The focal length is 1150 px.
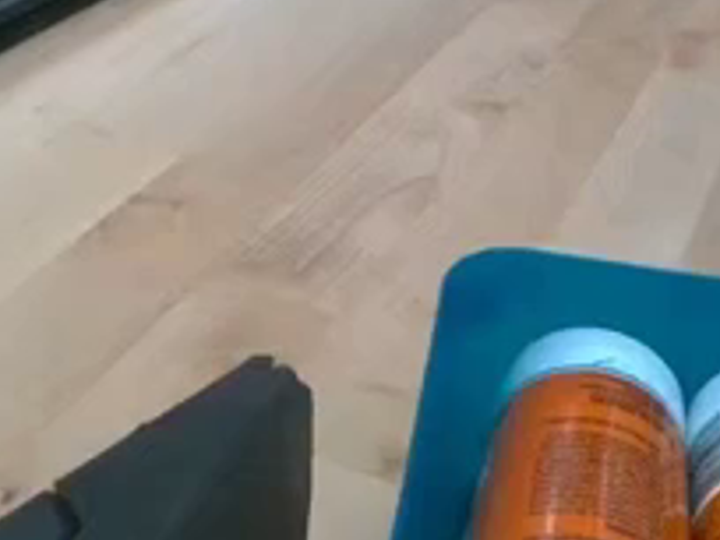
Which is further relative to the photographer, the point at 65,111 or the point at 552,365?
the point at 65,111

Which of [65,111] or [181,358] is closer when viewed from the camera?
[181,358]

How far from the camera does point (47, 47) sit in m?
0.534

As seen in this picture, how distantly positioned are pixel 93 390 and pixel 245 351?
4.7 cm

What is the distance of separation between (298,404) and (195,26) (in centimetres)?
48.8

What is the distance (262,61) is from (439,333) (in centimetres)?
27.1

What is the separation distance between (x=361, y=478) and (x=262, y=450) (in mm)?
242

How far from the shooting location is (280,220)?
1.402ft

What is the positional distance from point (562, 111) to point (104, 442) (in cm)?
27.1

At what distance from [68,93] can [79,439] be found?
8.22 inches

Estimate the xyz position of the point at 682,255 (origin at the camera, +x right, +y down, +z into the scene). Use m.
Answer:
(0.123, -0.005, 0.424)

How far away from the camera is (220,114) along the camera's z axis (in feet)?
1.608

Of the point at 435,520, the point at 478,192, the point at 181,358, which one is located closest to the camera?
the point at 435,520

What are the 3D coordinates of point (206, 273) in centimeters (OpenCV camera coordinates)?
(-5.1, 0.1, 39.8)

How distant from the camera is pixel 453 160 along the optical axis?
1.546ft

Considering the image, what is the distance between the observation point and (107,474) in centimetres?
8.0

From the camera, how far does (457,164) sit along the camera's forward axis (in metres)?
0.469

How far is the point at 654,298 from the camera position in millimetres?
296

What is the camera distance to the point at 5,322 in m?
0.371

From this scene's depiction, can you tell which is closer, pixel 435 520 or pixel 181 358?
pixel 435 520

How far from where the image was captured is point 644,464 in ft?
0.842

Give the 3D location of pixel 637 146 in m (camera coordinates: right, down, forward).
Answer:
(0.122, -0.054, 0.489)

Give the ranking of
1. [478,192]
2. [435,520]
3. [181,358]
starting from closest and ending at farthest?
[435,520] → [181,358] → [478,192]
